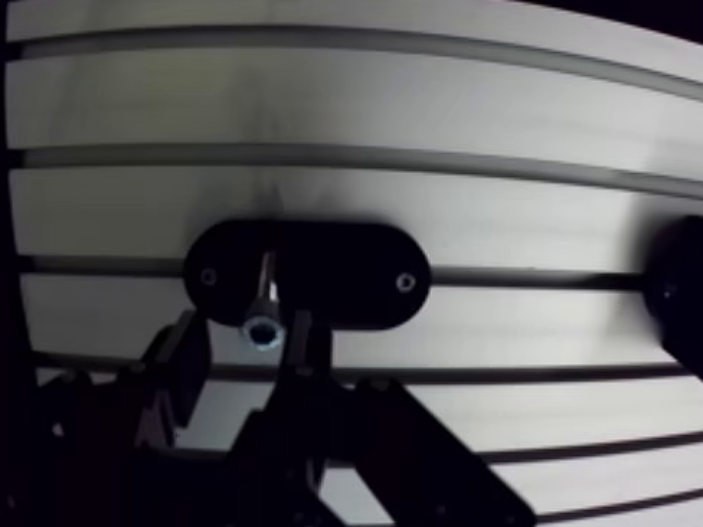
In this photo, does the point at x=206, y=225 lie less than 11 cm from the point the shot was taken from?
(A) No (B) Yes
A
Depth reading at the point at x=150, y=100?
(A) 12 cm (B) 21 cm
B
depth of the point at x=684, y=470
(A) 60 cm (B) 86 cm (C) 42 cm (D) 29 cm
D
How far off is the point at x=676, y=488 from whoever took this picture?
(A) 30 cm (B) 15 cm
A
How far away from the viewer does the point at x=411, y=170 sit?
(A) 6 cm (B) 3 cm (C) 12 cm (D) 23 cm
D
how far between the point at x=206, y=225 and the point at x=150, y=100
(A) 6 cm (B) 10 cm (C) 4 cm (D) 16 cm
A
What's the distance from my viewpoint to the point at x=673, y=154?
(A) 51 cm (B) 11 cm (C) 23 cm (D) 113 cm
C
